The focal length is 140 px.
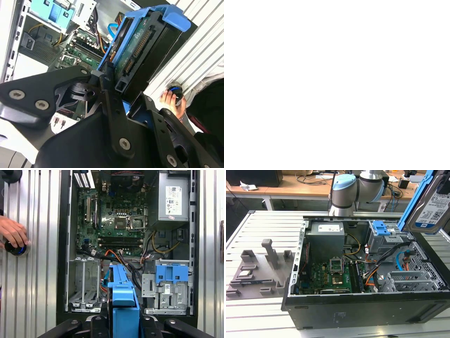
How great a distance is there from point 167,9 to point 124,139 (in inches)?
3.72

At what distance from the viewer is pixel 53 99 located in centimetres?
7.3

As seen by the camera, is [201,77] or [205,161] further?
[201,77]

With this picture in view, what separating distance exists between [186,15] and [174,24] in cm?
44.5

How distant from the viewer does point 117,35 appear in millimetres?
202

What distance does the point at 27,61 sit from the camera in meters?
0.367

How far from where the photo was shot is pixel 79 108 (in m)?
0.528

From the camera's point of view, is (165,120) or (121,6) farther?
(121,6)

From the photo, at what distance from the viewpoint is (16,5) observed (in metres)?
0.284

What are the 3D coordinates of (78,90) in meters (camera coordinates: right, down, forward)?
(-0.025, 0.006, 0.108)

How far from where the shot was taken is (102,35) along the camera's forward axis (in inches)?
17.14

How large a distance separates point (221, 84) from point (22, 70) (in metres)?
0.957

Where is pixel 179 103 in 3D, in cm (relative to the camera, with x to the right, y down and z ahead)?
(29.2, 8.8, 59.7)

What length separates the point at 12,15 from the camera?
0.293 m

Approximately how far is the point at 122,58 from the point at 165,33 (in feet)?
0.153

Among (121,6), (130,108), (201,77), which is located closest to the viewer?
(130,108)

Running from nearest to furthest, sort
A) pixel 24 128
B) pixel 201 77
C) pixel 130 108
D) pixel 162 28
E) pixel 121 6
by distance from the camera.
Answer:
pixel 24 128 → pixel 162 28 → pixel 130 108 → pixel 121 6 → pixel 201 77

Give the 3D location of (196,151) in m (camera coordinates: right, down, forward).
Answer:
(0.053, 0.042, 0.086)

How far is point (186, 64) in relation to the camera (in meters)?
0.544

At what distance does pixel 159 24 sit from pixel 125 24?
93 millimetres

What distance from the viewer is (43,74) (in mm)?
86

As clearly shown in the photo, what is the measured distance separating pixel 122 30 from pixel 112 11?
29.8 centimetres

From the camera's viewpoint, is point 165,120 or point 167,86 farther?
point 167,86
